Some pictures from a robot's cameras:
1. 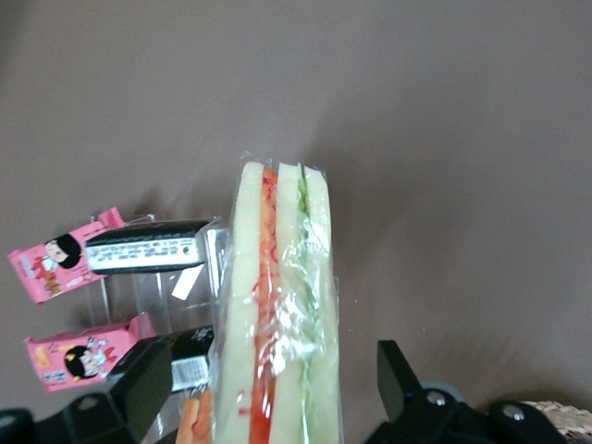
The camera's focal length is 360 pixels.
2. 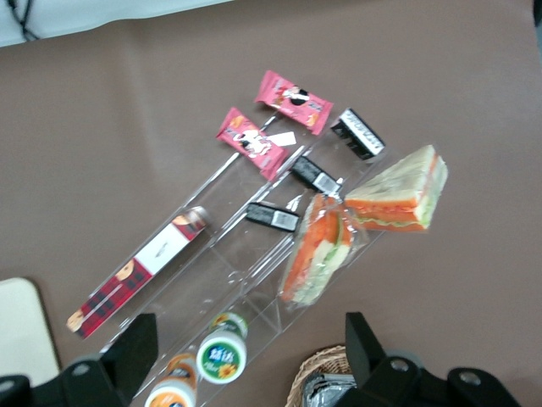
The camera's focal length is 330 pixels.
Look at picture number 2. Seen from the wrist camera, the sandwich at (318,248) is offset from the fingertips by 5.6 centimetres right.
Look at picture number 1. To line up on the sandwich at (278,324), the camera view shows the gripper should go up.
